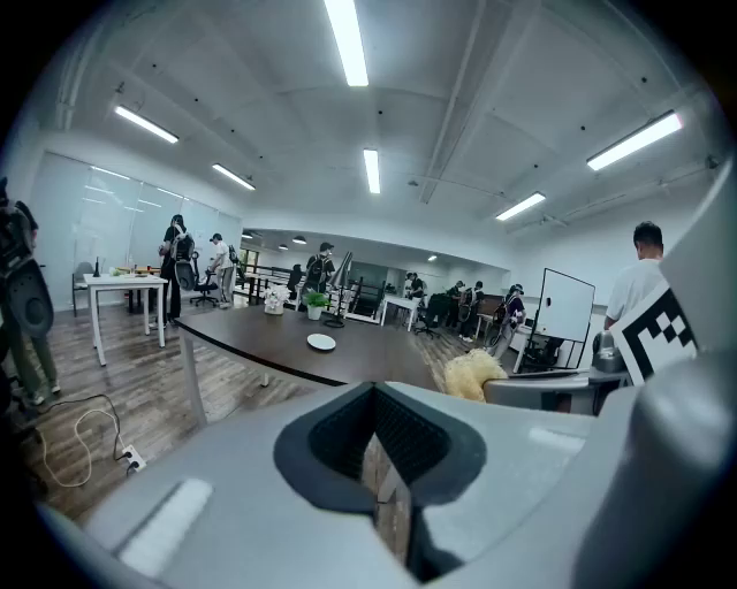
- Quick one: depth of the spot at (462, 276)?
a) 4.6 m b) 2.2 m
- a
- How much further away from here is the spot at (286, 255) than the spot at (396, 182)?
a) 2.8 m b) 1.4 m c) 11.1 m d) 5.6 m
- b
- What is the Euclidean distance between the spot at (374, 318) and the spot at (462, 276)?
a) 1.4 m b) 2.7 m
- b
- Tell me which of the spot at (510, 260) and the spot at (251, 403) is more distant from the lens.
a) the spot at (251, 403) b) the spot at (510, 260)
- b
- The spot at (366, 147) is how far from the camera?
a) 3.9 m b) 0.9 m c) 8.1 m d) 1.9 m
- d
